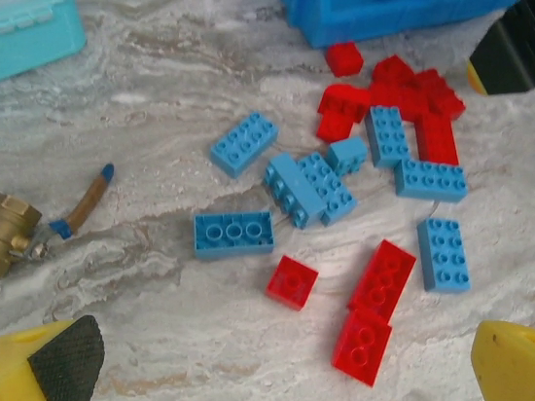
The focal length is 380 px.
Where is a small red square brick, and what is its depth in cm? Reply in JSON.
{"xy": [293, 281], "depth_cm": 30.0}
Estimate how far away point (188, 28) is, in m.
0.44
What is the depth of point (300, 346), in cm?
29.7
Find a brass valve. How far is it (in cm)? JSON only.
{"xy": [2, 233], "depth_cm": 27.5}
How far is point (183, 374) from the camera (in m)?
0.28
